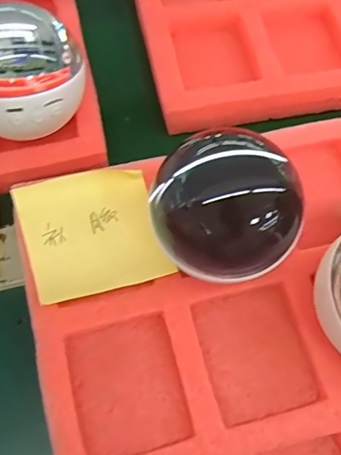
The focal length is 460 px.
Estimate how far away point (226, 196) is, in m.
0.207
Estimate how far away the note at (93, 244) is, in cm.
26.2
